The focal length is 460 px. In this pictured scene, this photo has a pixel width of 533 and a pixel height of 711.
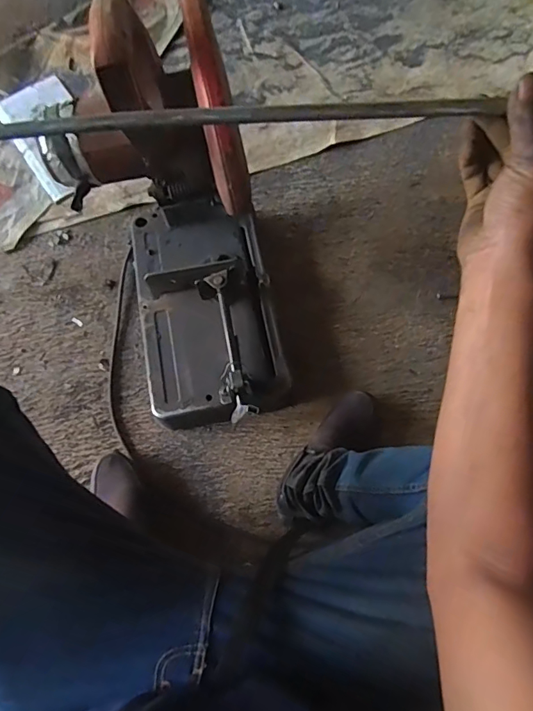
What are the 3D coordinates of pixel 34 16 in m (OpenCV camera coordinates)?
(-0.648, -0.942, 1.387)

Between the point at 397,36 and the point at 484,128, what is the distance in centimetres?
109.8

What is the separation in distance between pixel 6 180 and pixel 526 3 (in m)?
1.38

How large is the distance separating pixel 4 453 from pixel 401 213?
895 millimetres

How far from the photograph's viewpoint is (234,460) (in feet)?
2.73

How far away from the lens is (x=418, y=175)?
41.91 inches

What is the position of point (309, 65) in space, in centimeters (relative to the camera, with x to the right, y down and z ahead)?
(11.2, -73.4, 122.7)

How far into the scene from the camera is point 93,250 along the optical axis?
3.423 ft

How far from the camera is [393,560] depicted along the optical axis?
39.6cm

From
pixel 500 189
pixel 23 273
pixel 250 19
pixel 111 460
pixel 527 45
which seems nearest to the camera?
pixel 500 189

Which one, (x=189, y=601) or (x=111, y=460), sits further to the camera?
(x=111, y=460)

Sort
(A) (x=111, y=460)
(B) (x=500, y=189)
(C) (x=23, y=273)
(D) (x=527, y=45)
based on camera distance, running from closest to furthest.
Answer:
(B) (x=500, y=189) < (A) (x=111, y=460) < (C) (x=23, y=273) < (D) (x=527, y=45)

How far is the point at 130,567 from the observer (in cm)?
47.3

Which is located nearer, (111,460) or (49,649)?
(49,649)

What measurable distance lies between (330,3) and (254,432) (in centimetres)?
120.2

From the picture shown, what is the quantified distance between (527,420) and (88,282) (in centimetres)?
92.4

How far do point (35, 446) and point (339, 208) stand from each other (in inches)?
31.25

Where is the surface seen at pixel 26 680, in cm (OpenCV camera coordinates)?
(-22.1, 30.0, 40.4)

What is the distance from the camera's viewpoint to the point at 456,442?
1.136 feet

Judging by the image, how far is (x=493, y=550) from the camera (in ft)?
1.00

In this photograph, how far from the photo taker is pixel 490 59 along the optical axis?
117.8 cm

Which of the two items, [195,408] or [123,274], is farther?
[123,274]

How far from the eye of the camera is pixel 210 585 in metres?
0.42
